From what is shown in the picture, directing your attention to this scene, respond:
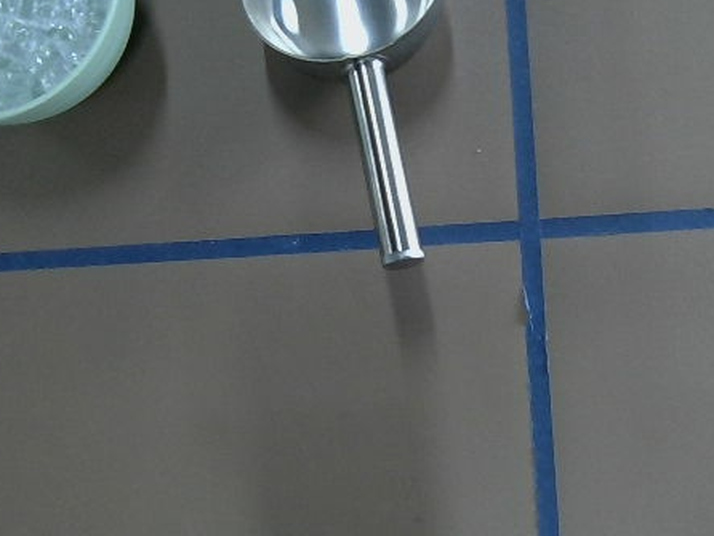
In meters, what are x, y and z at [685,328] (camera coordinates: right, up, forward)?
(0.157, -0.029, 0.343)

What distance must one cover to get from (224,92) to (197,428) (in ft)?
0.57

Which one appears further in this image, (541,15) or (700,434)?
(541,15)

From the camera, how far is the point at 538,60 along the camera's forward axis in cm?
36.4

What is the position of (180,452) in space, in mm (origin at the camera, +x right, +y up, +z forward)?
(-88, -92, 380)

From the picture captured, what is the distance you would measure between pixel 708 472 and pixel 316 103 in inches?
10.35

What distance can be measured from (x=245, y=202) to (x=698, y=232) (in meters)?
0.23

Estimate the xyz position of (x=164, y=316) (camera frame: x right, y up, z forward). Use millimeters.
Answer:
(-98, -25, 387)

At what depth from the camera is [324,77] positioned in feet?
1.25

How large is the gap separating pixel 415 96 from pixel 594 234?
0.371 ft

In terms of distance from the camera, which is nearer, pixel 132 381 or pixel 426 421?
pixel 426 421

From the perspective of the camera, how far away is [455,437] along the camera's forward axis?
357 millimetres

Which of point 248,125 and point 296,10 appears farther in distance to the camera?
point 248,125

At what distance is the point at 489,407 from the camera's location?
1.167 feet

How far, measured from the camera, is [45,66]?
36.9cm

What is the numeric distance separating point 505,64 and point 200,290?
0.19 metres

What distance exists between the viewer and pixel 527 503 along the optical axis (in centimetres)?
34.9

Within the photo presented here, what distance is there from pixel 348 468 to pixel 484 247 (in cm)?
12.8

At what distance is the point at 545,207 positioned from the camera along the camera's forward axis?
1.176 feet

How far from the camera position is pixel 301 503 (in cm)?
36.8

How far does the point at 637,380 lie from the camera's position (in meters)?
0.34
